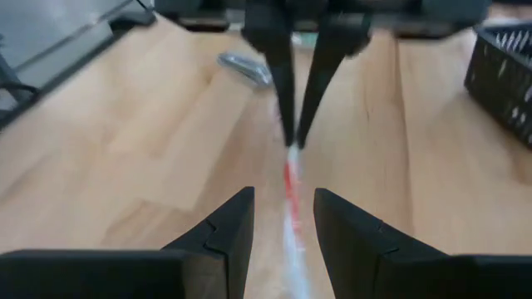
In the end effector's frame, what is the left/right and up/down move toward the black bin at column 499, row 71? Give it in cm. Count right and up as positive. (17.3, 4.1)
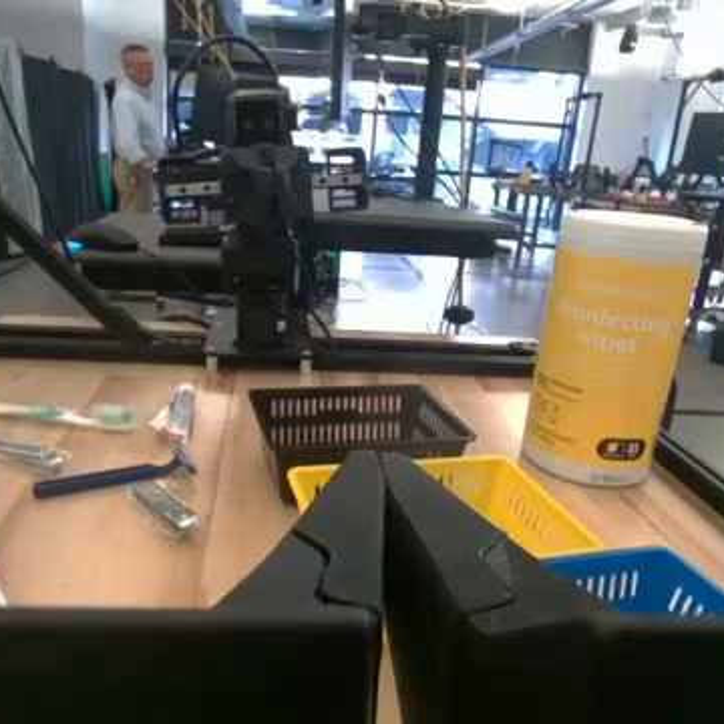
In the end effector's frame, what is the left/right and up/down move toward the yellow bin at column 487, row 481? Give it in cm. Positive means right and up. (10.1, -17.7)
